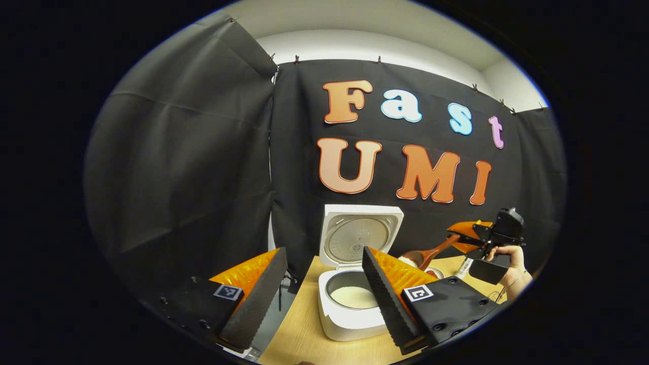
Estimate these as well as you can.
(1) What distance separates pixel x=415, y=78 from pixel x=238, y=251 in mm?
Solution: 1493 millimeters.
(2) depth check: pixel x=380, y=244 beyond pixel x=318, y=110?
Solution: No.
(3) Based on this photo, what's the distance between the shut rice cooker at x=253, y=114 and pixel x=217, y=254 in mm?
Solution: I'd need a view that shows the shut rice cooker, and this one doesn't.
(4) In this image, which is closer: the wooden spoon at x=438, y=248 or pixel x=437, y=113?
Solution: The wooden spoon at x=438, y=248.
